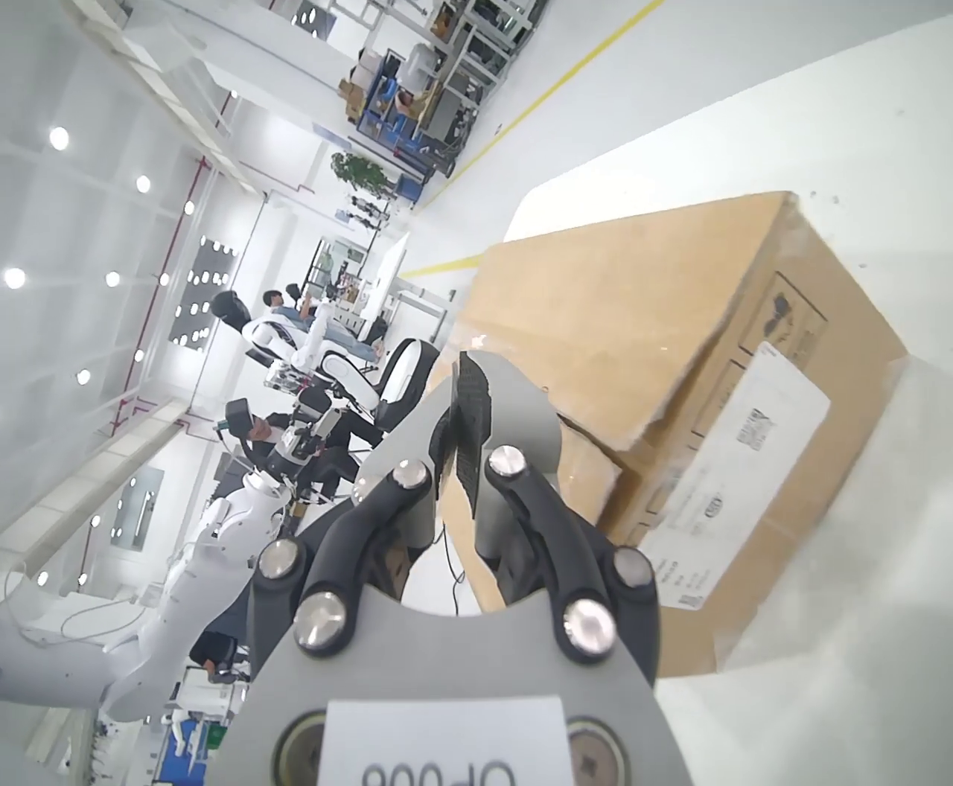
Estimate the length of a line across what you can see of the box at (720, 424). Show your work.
True size ≈ 23.5 cm
Endpoints: (578, 228), (803, 539)
Size in pixels = √((803 − 578)² + (539 − 228)²) = 384 px
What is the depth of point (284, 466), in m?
0.555
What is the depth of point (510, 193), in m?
2.664
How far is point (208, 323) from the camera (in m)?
6.522
